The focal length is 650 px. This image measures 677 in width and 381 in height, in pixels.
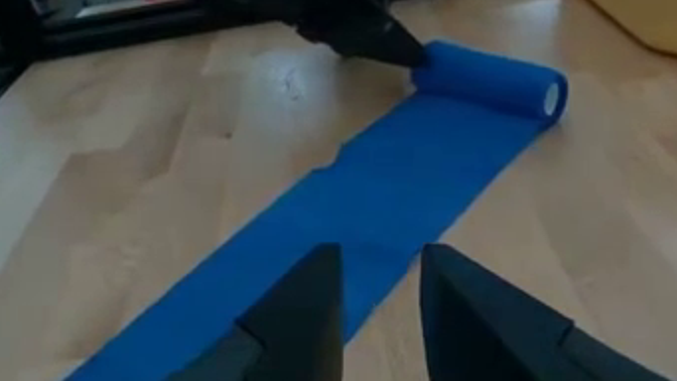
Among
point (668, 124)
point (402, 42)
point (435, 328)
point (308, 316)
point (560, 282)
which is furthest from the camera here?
point (402, 42)

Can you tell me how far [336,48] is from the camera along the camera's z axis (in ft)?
1.463

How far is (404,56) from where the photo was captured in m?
0.443

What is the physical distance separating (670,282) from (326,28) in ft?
0.857

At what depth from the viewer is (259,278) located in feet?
1.069

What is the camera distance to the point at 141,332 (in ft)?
1.004

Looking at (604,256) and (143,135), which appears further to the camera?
(143,135)

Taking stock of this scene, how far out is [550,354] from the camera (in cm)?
6.9

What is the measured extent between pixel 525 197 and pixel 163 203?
0.708 feet

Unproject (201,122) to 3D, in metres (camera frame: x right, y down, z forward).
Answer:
(-0.105, -0.052, 0.485)

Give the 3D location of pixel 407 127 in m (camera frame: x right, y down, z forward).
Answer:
(0.046, -0.042, 0.428)

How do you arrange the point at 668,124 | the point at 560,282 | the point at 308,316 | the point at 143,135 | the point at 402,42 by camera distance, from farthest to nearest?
1. the point at 143,135
2. the point at 402,42
3. the point at 668,124
4. the point at 560,282
5. the point at 308,316

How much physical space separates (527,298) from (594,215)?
264 millimetres

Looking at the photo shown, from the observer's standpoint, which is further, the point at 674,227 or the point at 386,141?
the point at 386,141

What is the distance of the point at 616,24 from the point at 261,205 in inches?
12.96

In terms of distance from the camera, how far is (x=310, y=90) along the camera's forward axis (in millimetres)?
501

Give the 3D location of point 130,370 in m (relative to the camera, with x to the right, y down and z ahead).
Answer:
(-0.093, 0.080, 0.286)

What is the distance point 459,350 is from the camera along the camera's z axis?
86 mm

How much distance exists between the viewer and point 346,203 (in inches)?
14.52

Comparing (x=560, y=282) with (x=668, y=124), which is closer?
(x=560, y=282)

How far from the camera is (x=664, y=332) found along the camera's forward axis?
0.263 metres

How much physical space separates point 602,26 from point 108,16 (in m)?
0.497

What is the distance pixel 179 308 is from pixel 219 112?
0.699 ft
